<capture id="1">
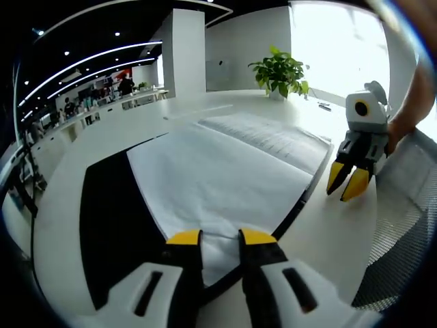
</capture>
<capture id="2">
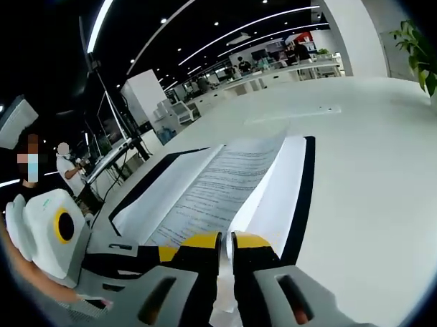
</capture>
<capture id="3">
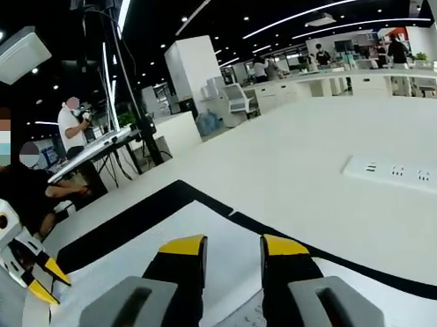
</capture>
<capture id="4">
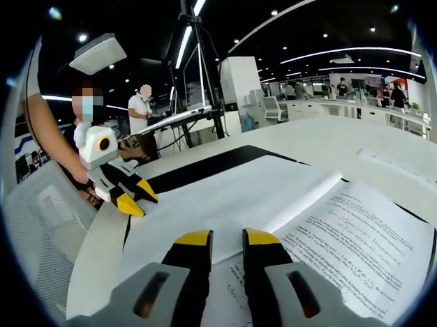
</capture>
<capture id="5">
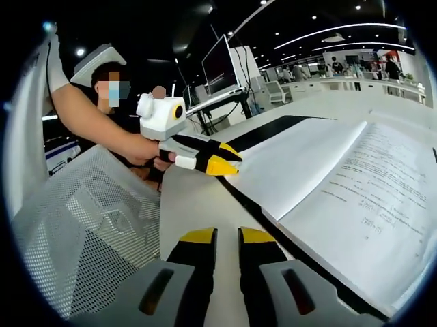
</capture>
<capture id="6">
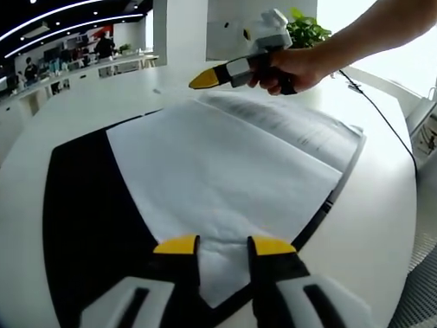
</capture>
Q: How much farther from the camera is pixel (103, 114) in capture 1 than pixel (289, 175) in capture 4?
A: 1305 mm.
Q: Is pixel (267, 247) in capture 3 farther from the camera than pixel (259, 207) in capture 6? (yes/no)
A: No.
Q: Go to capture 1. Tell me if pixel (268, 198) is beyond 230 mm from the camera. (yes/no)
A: No.
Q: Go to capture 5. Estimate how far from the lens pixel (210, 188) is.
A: 220 mm.
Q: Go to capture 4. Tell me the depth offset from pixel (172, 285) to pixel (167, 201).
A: 182 mm.
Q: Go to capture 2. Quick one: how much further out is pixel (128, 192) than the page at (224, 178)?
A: 204 mm.
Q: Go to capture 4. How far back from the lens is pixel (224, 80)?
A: 4371 mm.
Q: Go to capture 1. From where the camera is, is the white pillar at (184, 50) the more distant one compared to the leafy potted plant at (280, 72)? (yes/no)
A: Yes.
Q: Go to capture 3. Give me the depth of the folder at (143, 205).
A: 320 mm.
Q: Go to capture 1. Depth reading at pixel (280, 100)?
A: 783 mm.
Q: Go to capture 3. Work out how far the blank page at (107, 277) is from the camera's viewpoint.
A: 165 mm.
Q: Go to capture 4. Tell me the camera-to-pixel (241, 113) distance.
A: 4158 mm.
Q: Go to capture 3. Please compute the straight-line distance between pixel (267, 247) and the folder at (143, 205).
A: 283 mm.
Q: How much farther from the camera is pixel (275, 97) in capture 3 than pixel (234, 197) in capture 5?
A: 2263 mm.
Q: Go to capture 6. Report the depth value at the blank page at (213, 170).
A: 188 mm.
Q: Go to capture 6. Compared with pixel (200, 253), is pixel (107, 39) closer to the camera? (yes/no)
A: No.
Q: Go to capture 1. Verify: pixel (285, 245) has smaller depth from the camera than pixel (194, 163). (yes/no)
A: Yes.
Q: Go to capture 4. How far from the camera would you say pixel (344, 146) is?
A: 267 mm.
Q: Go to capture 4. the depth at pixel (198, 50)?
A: 398 mm.
